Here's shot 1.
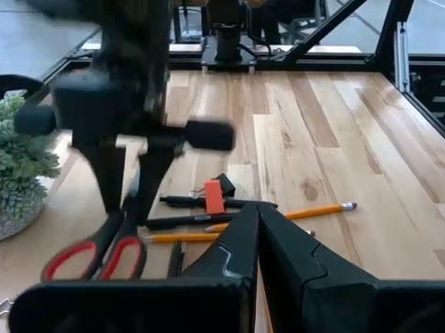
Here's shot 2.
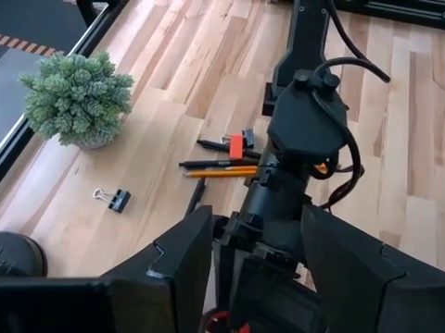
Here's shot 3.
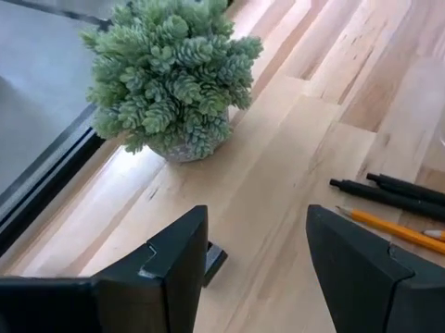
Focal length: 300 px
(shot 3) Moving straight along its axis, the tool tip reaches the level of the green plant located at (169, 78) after 13.6 centimeters.
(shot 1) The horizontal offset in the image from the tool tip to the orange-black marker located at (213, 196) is 3.7 centimeters to the left.
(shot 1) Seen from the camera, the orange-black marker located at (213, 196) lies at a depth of 36.4 centimeters.
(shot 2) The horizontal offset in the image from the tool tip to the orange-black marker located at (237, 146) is 0.8 centimeters to the left.
